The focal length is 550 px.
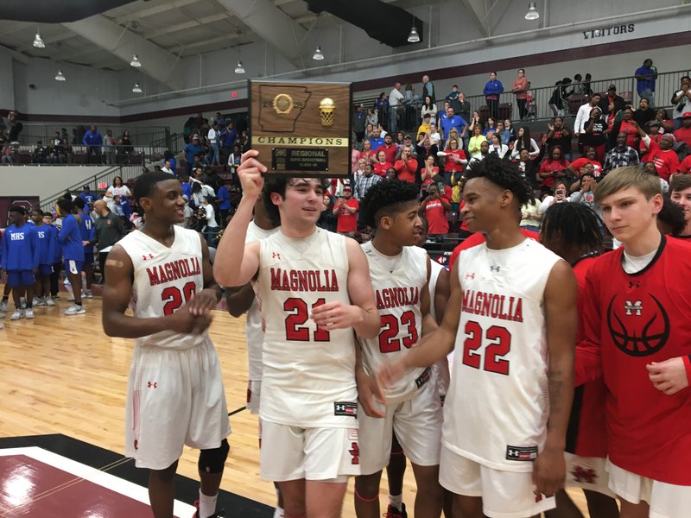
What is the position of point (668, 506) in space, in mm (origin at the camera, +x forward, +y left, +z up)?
(2010, -1170, -898)

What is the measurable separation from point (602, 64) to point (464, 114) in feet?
14.3

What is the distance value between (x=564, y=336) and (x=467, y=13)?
17720mm

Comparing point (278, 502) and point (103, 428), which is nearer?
point (278, 502)

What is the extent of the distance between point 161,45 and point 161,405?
81.5 ft

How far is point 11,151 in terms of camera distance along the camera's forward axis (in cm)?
2166

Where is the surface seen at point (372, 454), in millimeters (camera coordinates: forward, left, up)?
(2619, -129, -925)

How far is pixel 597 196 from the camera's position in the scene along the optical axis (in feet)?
7.23

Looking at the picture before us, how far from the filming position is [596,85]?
51.7 feet

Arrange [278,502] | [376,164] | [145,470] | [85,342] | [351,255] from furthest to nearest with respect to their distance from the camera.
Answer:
[376,164] > [85,342] > [145,470] > [278,502] > [351,255]

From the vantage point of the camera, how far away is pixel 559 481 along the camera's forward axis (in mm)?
2105

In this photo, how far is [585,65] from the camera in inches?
626

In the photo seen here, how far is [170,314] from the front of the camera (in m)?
2.81

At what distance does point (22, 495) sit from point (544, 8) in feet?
56.3

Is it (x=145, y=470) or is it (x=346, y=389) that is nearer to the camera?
(x=346, y=389)

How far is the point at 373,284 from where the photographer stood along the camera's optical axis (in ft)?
8.97

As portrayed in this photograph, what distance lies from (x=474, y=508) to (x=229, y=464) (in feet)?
7.87

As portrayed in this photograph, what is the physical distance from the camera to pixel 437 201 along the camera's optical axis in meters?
10.0

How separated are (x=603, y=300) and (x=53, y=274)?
1175 cm

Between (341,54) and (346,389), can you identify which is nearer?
(346,389)

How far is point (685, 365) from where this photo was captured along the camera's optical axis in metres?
1.92

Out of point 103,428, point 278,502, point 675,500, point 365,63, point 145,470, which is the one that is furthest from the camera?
point 365,63

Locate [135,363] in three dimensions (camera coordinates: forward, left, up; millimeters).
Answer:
(2932, 1113, -555)
